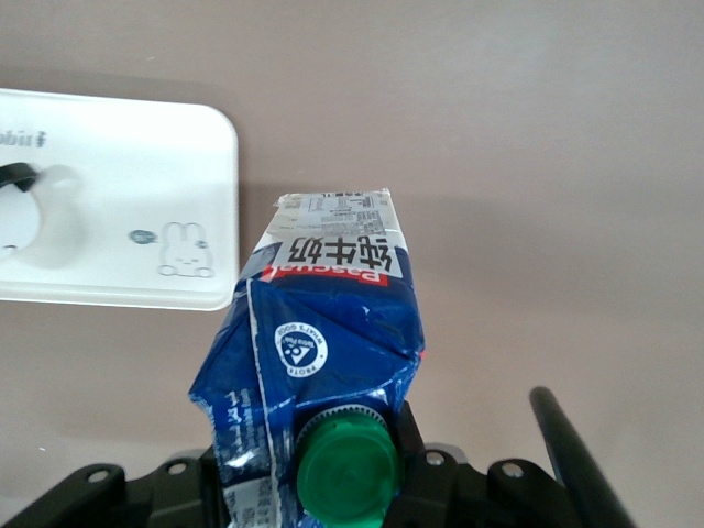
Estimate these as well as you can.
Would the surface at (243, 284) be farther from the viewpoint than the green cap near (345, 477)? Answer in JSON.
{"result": true}
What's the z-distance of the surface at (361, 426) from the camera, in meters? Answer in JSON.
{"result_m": 0.120}
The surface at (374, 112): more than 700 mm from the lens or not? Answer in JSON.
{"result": false}
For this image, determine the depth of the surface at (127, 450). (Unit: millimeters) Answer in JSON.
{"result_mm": 561}
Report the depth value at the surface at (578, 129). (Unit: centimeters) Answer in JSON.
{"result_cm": 43.8}
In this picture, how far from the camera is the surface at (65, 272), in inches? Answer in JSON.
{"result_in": 18.3}
